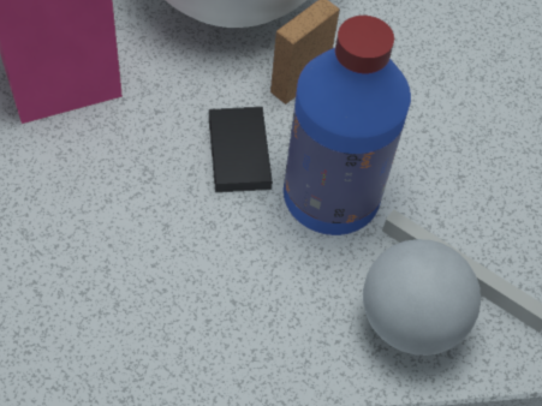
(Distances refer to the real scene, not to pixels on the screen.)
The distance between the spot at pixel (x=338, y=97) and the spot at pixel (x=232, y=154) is 5 inches.
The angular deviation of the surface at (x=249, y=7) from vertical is 10°.
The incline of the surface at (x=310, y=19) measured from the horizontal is 1°.
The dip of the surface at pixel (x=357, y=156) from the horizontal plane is 90°.
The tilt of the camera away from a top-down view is 32°.
